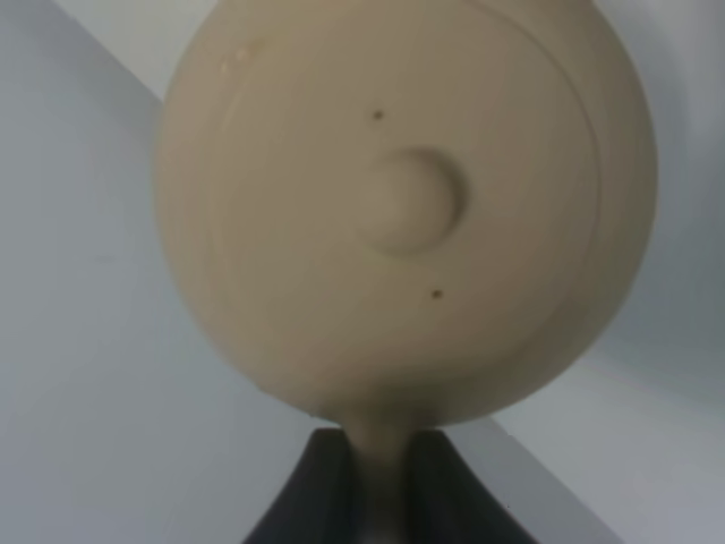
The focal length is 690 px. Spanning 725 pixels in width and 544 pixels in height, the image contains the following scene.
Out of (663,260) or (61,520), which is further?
(61,520)

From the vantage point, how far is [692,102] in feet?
0.51

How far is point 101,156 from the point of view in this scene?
1.178 ft

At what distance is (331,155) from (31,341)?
28.4 cm

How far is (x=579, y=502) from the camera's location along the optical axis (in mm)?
282

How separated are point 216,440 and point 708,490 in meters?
0.22

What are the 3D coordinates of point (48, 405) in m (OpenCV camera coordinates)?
(-0.150, 0.065, 0.333)

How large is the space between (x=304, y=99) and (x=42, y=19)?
32.9 centimetres

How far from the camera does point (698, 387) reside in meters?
0.20

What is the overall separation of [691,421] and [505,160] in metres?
0.15

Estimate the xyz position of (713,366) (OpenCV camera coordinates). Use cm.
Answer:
(10.0, 2.8, 19.7)

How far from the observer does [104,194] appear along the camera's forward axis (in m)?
0.36

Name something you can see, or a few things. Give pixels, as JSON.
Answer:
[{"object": "tilted teapot", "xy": [395, 215]}]

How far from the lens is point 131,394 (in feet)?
1.11

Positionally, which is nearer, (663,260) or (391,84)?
(391,84)

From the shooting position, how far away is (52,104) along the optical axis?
1.188 feet

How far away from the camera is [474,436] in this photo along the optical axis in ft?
1.01

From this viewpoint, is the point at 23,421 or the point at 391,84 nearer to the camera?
the point at 391,84
